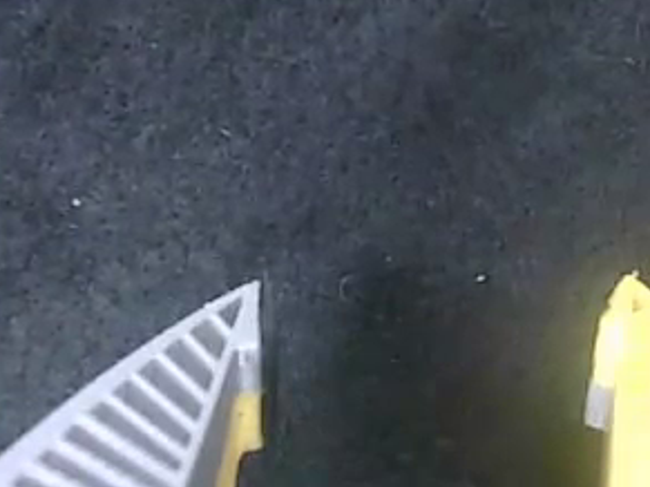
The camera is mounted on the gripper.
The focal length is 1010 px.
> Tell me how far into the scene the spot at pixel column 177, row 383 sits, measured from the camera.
10.8 cm.
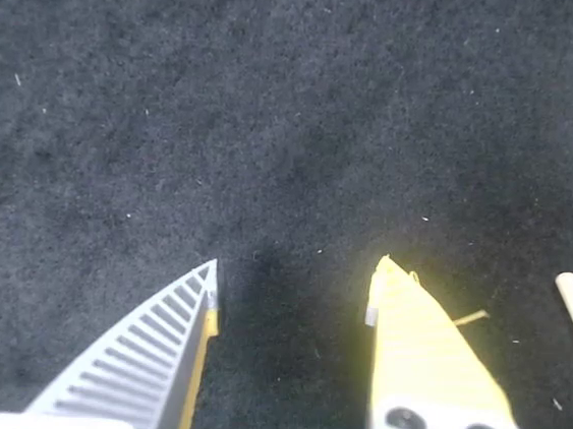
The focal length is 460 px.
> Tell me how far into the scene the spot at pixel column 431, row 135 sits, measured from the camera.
14.4 cm.
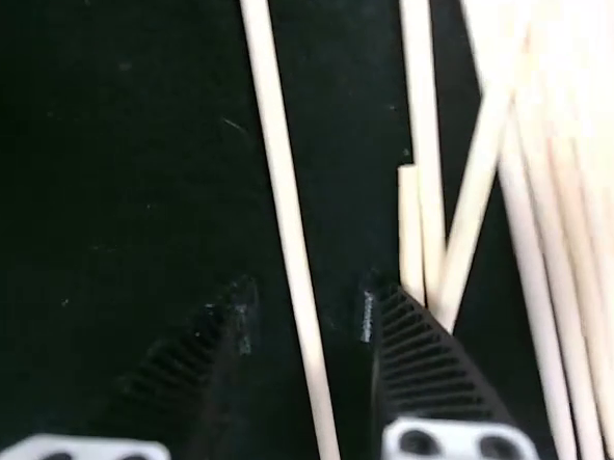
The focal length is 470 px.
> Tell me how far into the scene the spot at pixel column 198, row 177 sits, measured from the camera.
11.5 cm.
